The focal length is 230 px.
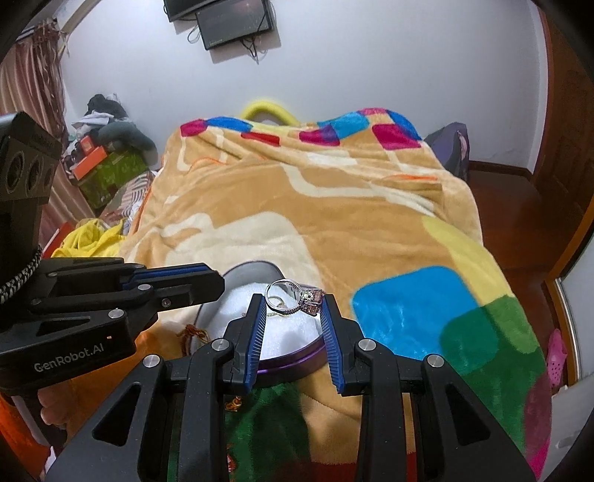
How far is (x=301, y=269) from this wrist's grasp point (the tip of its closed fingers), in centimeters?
8.2

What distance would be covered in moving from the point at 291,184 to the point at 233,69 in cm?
122.2

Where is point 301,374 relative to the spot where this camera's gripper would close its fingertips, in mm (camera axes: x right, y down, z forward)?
(7, 47, 3)

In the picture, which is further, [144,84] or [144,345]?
[144,84]

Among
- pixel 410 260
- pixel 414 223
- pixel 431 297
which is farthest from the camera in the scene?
pixel 414 223

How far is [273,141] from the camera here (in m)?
0.586

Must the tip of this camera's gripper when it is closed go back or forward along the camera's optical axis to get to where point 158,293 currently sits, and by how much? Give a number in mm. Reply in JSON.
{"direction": "back", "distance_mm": 32}

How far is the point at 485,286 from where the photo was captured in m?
0.151

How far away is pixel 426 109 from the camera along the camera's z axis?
1006 millimetres

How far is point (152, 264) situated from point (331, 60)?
1.279m

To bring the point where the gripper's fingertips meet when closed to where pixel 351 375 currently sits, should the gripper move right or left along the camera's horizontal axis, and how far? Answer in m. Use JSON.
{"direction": "right", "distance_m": 0.020}

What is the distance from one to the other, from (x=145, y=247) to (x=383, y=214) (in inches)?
12.14

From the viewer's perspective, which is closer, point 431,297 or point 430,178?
point 431,297

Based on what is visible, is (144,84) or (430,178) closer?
(430,178)

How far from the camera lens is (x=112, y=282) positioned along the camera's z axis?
11.0 cm

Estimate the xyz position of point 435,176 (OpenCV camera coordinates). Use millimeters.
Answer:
(284, -134, 367)

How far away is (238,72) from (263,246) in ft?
4.236

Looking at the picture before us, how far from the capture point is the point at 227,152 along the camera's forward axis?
528 millimetres

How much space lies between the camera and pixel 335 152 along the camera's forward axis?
1.758ft

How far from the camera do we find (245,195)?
28.9 cm

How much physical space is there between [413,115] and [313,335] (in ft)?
4.698

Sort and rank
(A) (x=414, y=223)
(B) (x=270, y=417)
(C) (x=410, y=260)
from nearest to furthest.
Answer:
(B) (x=270, y=417) → (C) (x=410, y=260) → (A) (x=414, y=223)

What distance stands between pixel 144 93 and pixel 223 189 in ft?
5.106

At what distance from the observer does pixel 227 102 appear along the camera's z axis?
1.172m

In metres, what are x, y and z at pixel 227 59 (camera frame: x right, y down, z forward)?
(-0.352, -1.064, 0.960)

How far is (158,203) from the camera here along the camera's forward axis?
492mm

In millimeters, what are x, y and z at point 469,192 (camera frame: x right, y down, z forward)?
(335, -98, 322)
